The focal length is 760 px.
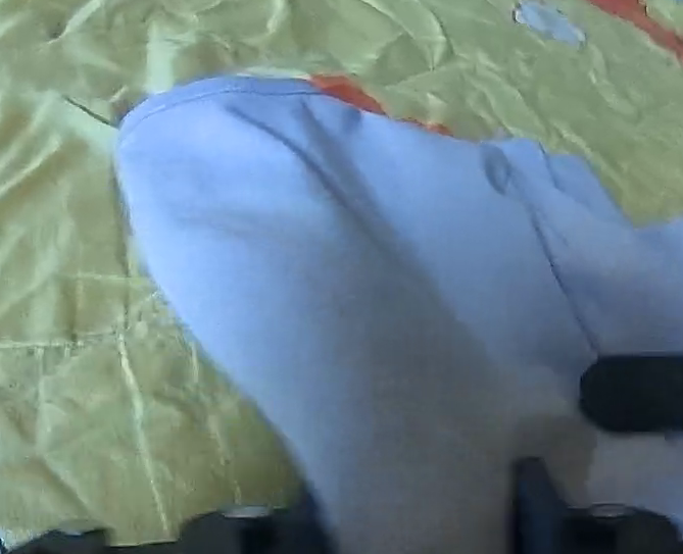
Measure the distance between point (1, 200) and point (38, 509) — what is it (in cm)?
9.3

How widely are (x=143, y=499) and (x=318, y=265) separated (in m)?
0.065

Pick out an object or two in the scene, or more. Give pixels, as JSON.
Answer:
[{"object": "pale lilac garment", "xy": [353, 266]}]

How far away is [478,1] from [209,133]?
30.9 cm

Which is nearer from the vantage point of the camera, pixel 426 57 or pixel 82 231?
pixel 82 231

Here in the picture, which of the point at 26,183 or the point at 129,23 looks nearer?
the point at 26,183

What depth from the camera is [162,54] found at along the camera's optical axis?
0.274 metres

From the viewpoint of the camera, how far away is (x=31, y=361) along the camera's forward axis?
0.156m

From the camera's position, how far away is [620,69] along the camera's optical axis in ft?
1.516

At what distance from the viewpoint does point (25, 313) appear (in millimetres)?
165

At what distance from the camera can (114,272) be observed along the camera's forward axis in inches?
7.25

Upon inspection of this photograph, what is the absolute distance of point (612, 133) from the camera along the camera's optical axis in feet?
1.232

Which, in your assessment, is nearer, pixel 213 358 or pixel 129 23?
pixel 213 358

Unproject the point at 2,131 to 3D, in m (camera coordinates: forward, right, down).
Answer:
(0.212, -0.103, -0.044)

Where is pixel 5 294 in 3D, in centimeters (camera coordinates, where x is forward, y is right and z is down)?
(16.7, -7.9, 0.4)

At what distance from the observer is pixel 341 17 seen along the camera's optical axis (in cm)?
35.9

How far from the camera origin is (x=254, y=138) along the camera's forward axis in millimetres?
198

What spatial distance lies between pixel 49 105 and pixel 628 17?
0.496 metres
